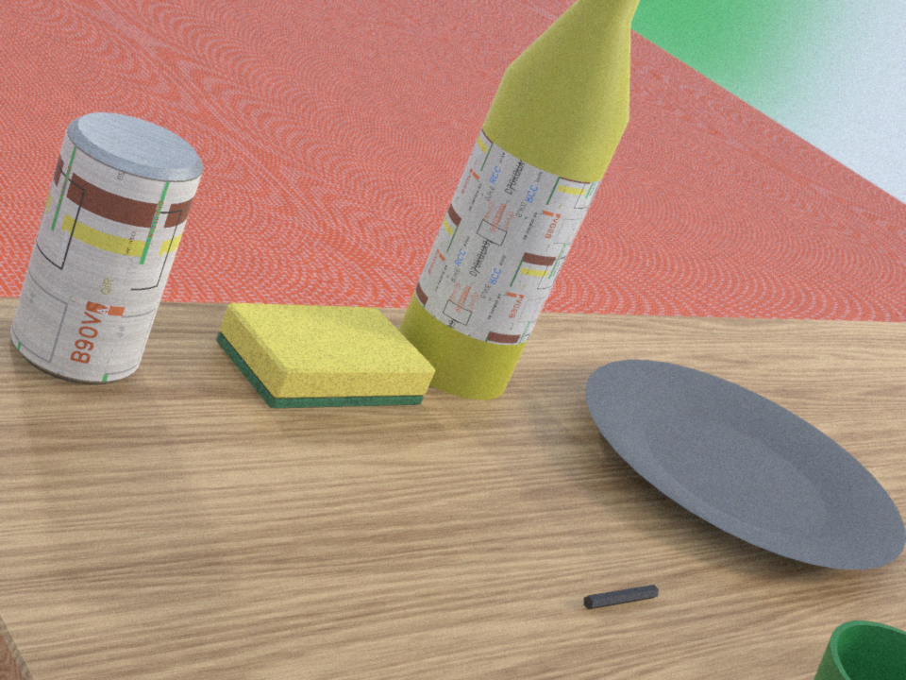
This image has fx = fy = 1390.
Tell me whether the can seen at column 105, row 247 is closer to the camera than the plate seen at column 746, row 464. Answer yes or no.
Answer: yes
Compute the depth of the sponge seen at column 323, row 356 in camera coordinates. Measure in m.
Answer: 0.757
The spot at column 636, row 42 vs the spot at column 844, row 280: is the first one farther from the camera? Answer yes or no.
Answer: yes
